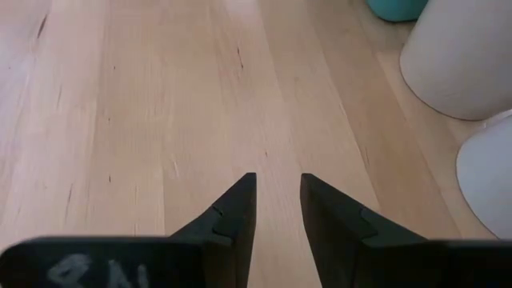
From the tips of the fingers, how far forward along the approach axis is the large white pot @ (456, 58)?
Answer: 9.1 cm
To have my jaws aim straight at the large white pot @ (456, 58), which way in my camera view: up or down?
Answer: up
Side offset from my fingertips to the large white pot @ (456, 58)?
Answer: right by 12.8 cm
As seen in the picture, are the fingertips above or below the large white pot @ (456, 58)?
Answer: below
